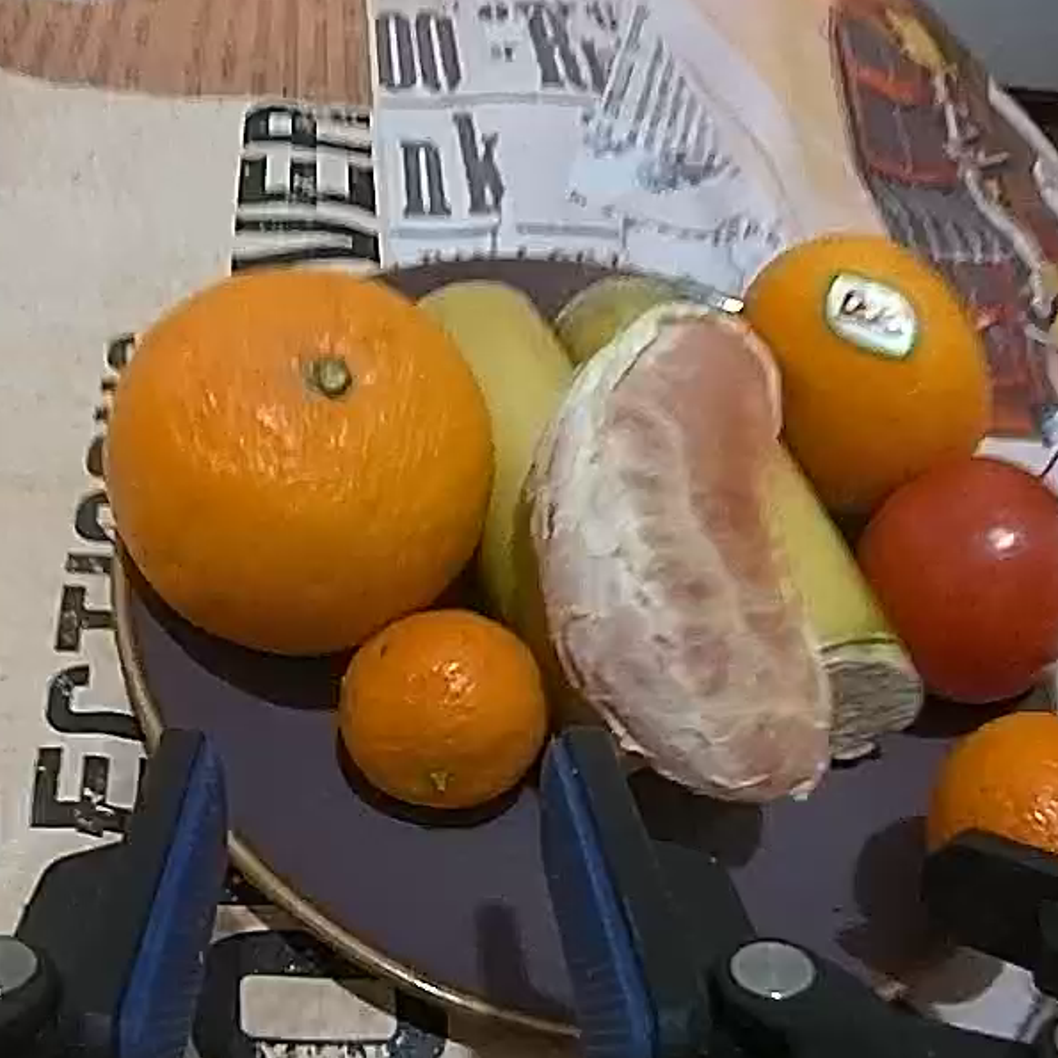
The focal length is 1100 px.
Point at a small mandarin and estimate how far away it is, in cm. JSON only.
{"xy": [440, 706], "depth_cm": 16.7}
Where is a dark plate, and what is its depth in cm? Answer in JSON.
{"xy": [315, 850], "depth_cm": 16.6}
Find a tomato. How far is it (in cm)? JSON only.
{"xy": [975, 571], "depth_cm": 18.3}
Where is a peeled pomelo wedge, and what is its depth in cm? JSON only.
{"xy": [681, 562], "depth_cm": 15.8}
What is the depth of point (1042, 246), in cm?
34.7
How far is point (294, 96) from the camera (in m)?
0.353
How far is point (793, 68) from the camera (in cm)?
37.8
